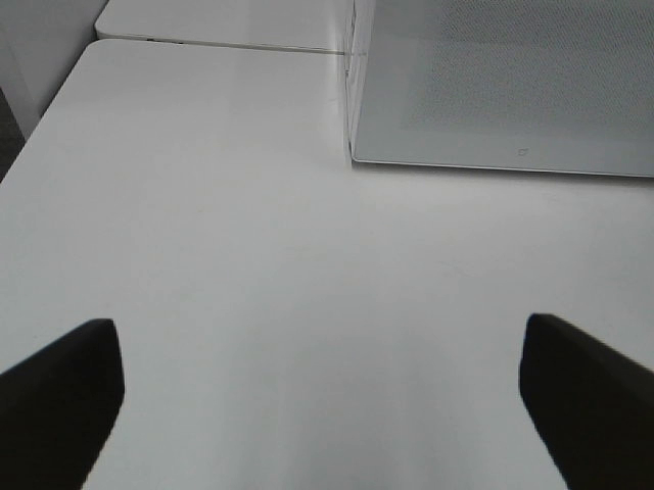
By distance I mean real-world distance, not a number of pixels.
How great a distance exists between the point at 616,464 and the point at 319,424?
0.947 feet

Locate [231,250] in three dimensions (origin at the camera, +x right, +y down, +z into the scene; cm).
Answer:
(-8.4, 2.5, 45.3)

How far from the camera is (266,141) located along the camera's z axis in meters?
0.56

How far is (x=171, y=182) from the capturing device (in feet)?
1.67

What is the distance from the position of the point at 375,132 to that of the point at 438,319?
19.0 centimetres

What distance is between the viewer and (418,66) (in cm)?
44.1

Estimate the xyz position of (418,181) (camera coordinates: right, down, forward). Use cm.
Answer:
(9.7, -4.3, 52.5)

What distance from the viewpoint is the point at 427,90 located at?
46.0 centimetres

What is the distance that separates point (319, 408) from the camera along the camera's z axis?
0.36 meters

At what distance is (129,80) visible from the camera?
62.5 centimetres

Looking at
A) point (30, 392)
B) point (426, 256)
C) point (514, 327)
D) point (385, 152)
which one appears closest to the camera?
point (30, 392)

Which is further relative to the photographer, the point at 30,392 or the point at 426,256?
the point at 426,256

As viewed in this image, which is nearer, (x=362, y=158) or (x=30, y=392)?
(x=30, y=392)

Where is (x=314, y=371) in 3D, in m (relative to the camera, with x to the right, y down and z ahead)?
(-0.008, 0.112, 0.380)

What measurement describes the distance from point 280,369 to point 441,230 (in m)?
0.20

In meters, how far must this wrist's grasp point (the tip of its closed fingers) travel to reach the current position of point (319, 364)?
0.27

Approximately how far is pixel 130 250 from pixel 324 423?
0.745 ft

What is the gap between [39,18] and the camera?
1.876 feet

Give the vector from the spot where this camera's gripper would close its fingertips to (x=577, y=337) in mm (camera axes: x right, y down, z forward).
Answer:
(52, -8, -16)

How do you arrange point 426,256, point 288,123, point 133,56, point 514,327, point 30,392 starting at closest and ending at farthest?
point 30,392 < point 514,327 < point 426,256 < point 288,123 < point 133,56

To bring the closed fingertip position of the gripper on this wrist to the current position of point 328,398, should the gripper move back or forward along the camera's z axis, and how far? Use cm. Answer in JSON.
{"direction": "forward", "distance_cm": 24.5}

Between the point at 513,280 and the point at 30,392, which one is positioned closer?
the point at 30,392

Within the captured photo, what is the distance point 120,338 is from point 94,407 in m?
0.31

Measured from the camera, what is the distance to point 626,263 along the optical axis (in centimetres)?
46.4

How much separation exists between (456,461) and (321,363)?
4.47 inches

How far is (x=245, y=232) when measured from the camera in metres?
0.47

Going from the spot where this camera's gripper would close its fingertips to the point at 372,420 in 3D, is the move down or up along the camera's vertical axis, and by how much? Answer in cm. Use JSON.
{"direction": "down", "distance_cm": 10.7}
